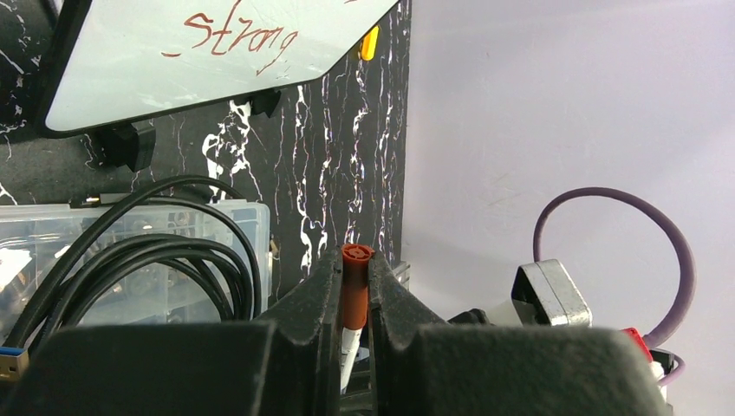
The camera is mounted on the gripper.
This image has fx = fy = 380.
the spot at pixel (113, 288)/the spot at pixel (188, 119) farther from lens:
The spot at pixel (188, 119)
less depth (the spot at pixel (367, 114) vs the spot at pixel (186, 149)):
The spot at pixel (186, 149)
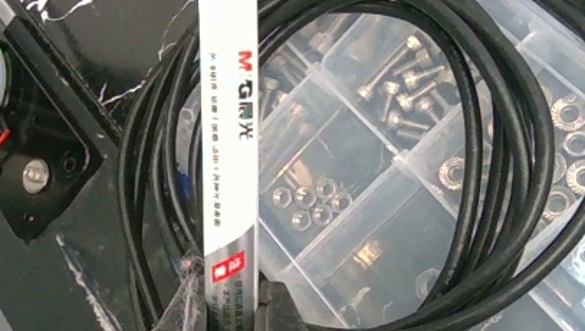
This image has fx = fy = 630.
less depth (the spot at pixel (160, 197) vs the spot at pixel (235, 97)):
The spot at pixel (235, 97)
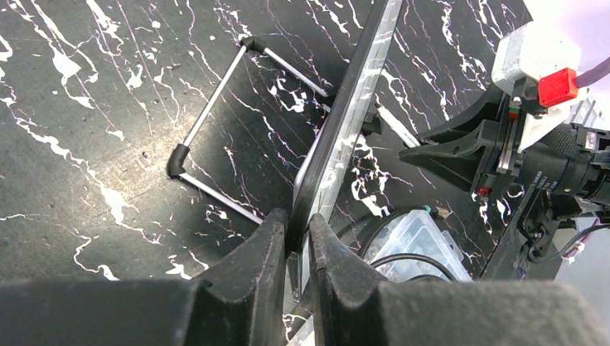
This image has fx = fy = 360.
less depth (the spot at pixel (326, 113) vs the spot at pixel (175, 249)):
The spot at pixel (175, 249)
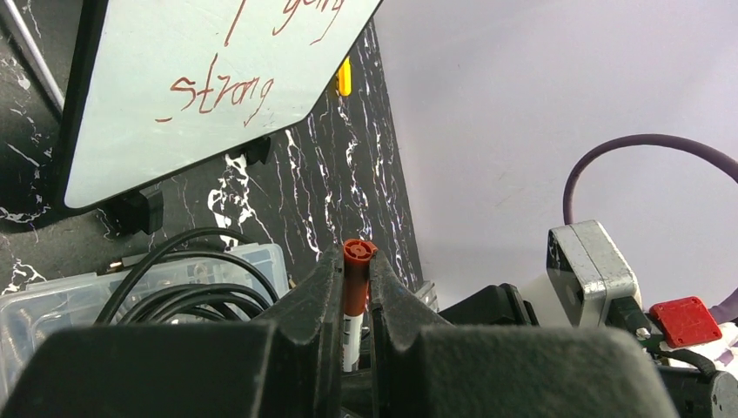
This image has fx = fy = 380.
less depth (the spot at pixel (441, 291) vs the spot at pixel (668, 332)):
The spot at pixel (668, 332)
